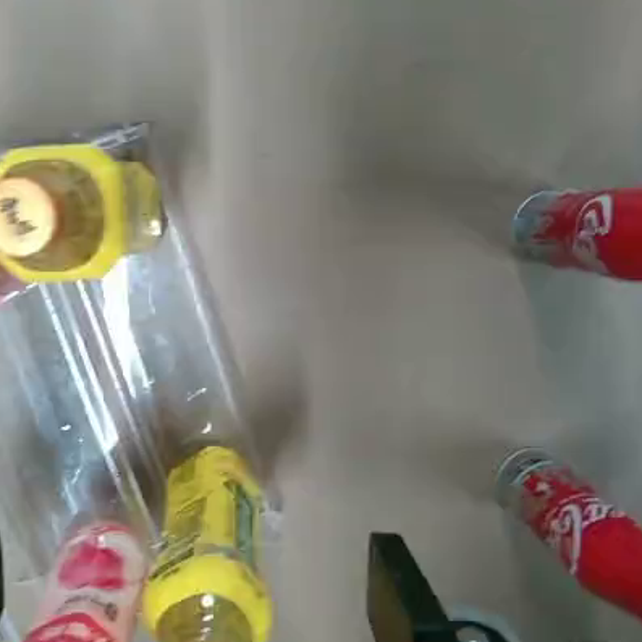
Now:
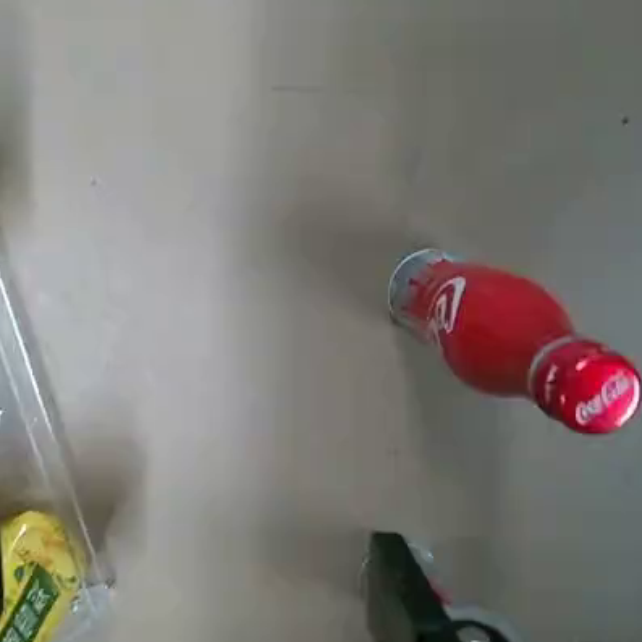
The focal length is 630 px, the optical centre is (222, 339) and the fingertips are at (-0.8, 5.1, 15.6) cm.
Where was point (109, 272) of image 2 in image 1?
[275, 232]
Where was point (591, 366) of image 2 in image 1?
out of view
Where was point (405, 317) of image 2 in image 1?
[536, 243]
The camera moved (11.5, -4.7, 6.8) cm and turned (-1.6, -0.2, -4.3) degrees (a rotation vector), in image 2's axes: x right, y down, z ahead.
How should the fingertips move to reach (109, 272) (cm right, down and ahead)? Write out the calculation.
Match in image 1: (275, 232)
Lens distortion: small
With the camera's turn undone = (275, 232) rotated by (1.6, 0.2, 4.3) degrees = (286, 218)
Shift in x = 286 − 109 = 177 px
Pixels from centre = 286 − 222 = 64 px
Depth = (focal length × move right − pixels from centre × move ahead) ÷ shift = (630 × 11.5 − 64 × 6.8) ÷ 177 = (7245 − 435.2) ÷ 177 = 6809.8 ÷ 177 = 38.5 cm
Right of the camera = (x − centre x) × depth ÷ focal length = (109 − 222) × 38.5 ÷ 630 = -6.9 cm
Down from the camera = (y − centre y) × depth ÷ focal length = (272 − 339) × 38.5 ÷ 630 = -4.1 cm
From the fingertips = (right, down, depth) − fingertips = (-6.9, -4.1, 38.5) − (-0.8, 5.1, 15.6) = (-6.1, -9.2, 22.9) cm
Would the fingertips close on that exact spot? no
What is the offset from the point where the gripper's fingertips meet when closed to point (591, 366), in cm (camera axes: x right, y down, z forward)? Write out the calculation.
Match in image 1: out of view, so can't triangulate
Depth by eye ≈ 19.5 cm
Right of the camera = (x − centre x) × depth ÷ focal length = (591 − 222) × 19.5 ÷ 630 = 11.4 cm
Down from the camera = (y − centre y) × depth ÷ focal length = (366 − 339) × 19.5 ÷ 630 = 0.8 cm
From the fingertips = (right, down, depth) − fingertips = (11.4, 0.8, 19.5) − (-0.8, 5.1, 15.6) = (12.2, -4.3, 3.9) cm
Would the fingertips close on that exact spot? no
